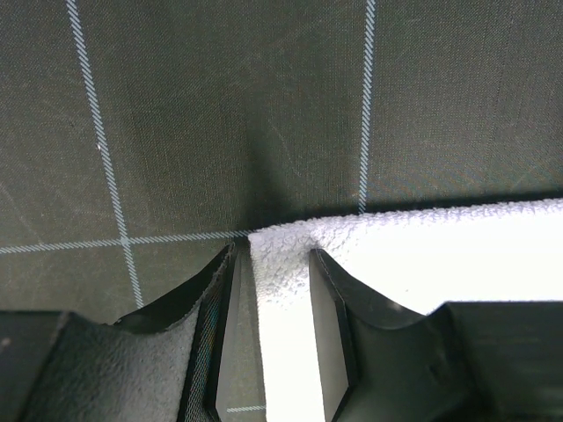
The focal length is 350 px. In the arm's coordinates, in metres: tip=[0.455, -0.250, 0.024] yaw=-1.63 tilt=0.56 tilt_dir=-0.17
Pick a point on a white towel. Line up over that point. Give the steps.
White towel: at (427, 258)
Where the gripper would land: (274, 252)
Offset right in the image ≈ 0.070 m
Offset up in the image ≈ -0.005 m
Image right, in the arm's axes = (cos(yaw), sin(yaw)) = (cos(-1.63), sin(-1.63)) = (-0.059, -0.998)
Image up, in the arm's axes = (-sin(yaw), cos(yaw)) = (0.998, -0.059)
Move = offset right × image right + offset up × image up = 0.070 × (-0.059, -0.998) + (-0.005) × (0.998, -0.059) = (-0.009, -0.070) m
Target = tip + move = (0.455, -0.250) + (-0.009, -0.070) = (0.446, -0.320) m
Length of the move = √((-0.009)² + (-0.070)²) = 0.071 m
Lined up before moving (within 0.02 m)? 0.071 ≥ 0.02, so no
